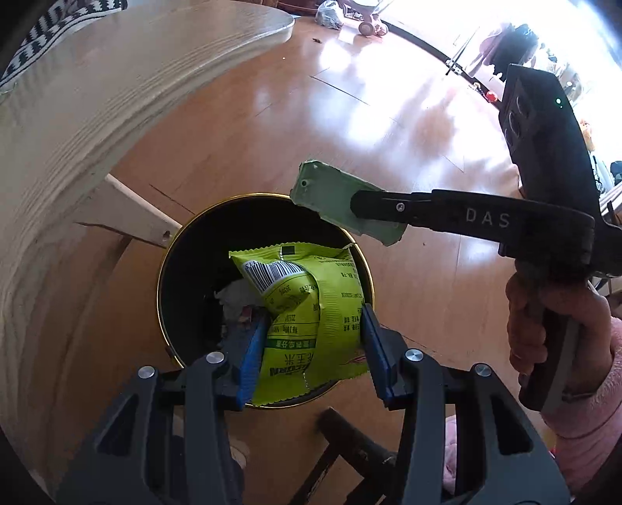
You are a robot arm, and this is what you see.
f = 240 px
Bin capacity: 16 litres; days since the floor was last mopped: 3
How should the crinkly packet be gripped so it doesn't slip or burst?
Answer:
Gently, from both sides
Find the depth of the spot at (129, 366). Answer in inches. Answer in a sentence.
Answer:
In this image, the depth of the spot at (129, 366) is roughly 13.7 inches.
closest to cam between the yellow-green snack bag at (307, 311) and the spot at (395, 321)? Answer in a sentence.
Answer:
Depth-wise, of the yellow-green snack bag at (307, 311) and the spot at (395, 321), the nearer is the yellow-green snack bag at (307, 311).
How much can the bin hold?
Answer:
16 litres
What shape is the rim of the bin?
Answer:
Round
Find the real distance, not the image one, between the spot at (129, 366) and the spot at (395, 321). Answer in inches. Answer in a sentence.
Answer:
The Euclidean distance from the spot at (129, 366) to the spot at (395, 321) measures 24.7 inches.
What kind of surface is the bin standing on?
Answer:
A shiny brown wooden-looking floor
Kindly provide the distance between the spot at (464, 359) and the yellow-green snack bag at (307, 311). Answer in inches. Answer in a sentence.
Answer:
The 3D distance between the spot at (464, 359) and the yellow-green snack bag at (307, 311) comes to 28.5 inches.
